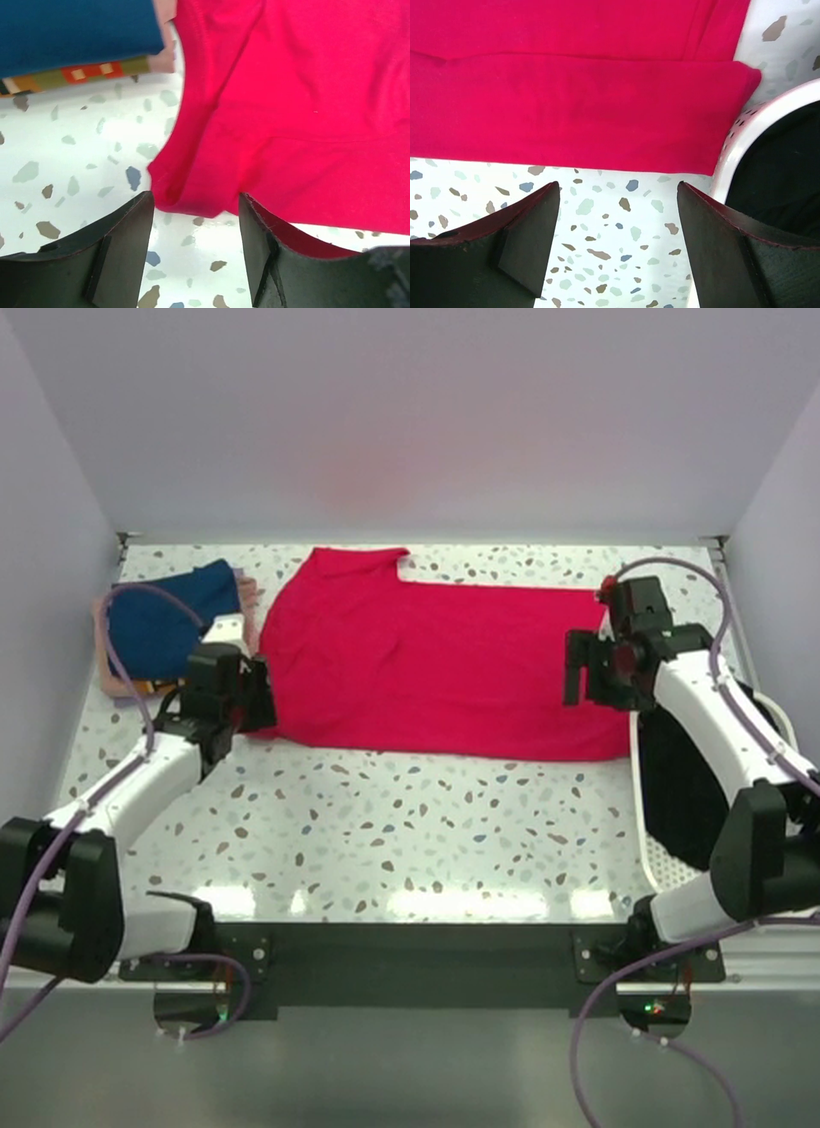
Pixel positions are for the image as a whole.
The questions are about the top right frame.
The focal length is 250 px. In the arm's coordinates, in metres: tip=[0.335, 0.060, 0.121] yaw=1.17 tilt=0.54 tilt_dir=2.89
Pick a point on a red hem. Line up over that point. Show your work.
Red hem: pixel (582, 147)
Where the gripper would land: (628, 139)
Offset right in the picture ≈ -0.047 m
Offset up in the picture ≈ -0.010 m
Picture right, in the arm's axes = (cos(yaw), sin(yaw)) = (cos(1.17), sin(1.17)) = (0.390, 0.921)
Picture up, in the arm's axes = (-sin(yaw), cos(yaw)) = (-0.921, 0.390)
Move = offset right × picture right + offset up × picture up = -0.047 × (0.390, 0.921) + (-0.010) × (-0.921, 0.390) = (-0.009, -0.047) m
Target = tip + move = (0.335, 0.060) + (-0.009, -0.047) = (0.326, 0.013) m
Distance to move = √((-0.009)² + (-0.047)²) = 0.048 m
Already lined up (within 0.02 m)? 0.048 ≥ 0.02, so no
